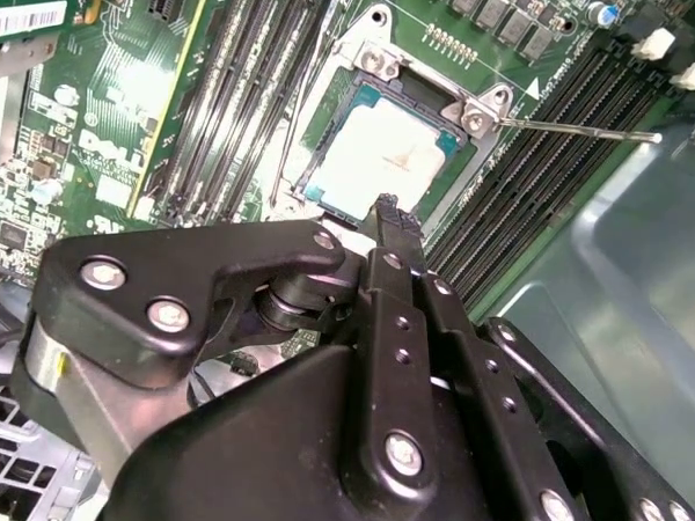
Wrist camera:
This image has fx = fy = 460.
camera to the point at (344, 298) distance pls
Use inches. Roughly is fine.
4
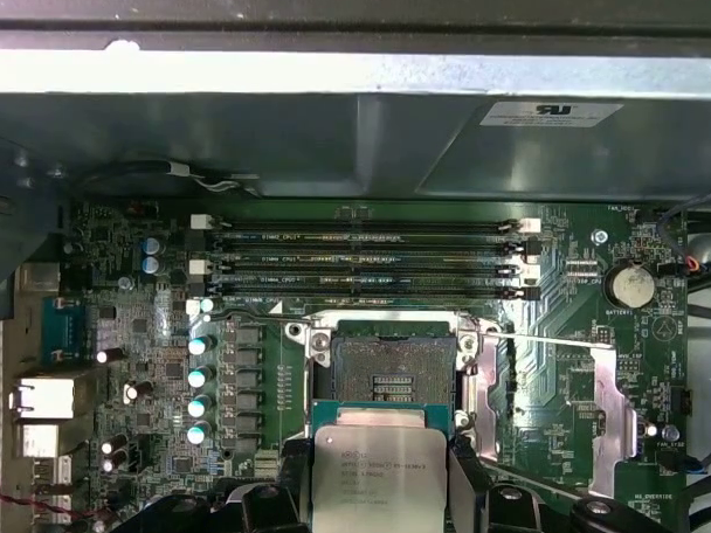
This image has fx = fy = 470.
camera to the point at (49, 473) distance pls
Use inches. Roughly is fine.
8
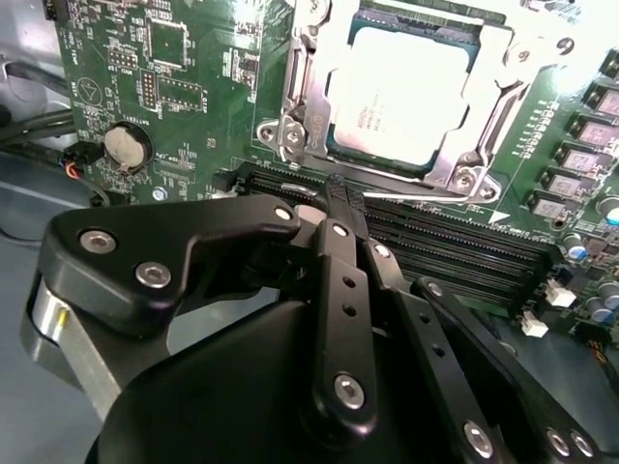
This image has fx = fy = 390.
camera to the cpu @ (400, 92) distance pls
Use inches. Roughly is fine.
5
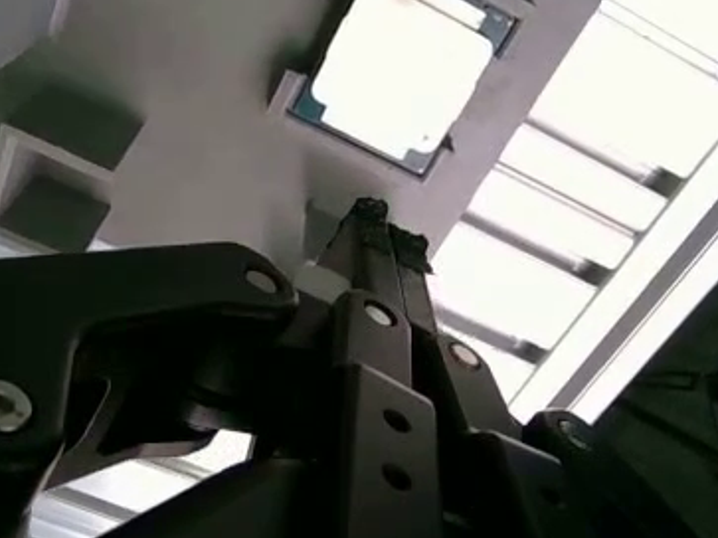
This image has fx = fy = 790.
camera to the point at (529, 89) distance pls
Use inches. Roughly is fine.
10
